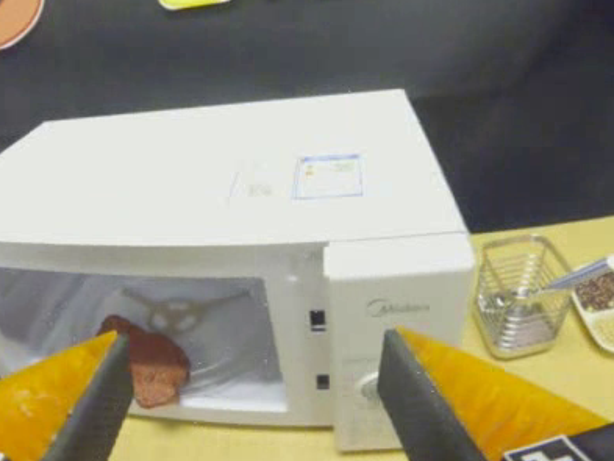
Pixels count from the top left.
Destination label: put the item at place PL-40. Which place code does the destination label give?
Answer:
PL-40
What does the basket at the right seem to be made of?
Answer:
Metal wire
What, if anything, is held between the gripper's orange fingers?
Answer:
Nothing
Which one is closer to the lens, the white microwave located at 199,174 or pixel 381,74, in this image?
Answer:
The white microwave located at 199,174 is the nearer one.
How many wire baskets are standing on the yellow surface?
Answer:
There is one wire basket.
